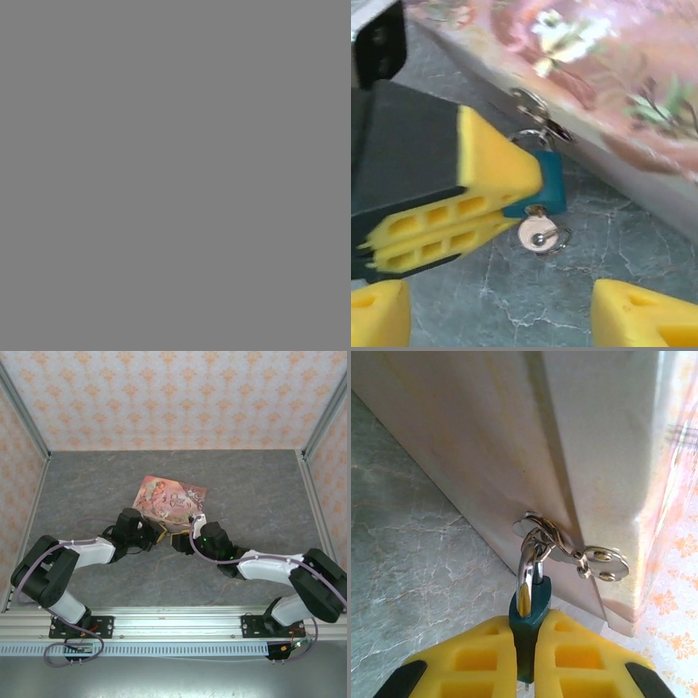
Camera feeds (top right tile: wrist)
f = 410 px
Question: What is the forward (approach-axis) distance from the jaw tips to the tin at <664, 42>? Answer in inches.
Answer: approximately 2.9 in

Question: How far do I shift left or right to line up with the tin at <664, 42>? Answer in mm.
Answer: right: 56 mm

